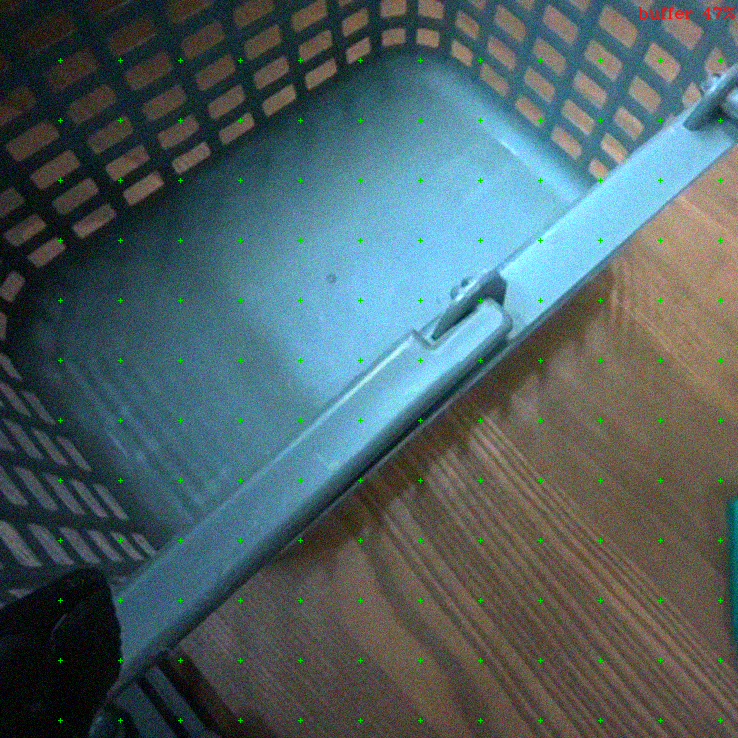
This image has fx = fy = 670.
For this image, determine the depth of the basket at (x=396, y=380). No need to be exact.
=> 17 centimetres
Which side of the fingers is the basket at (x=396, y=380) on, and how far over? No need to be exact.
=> left 1 centimetre
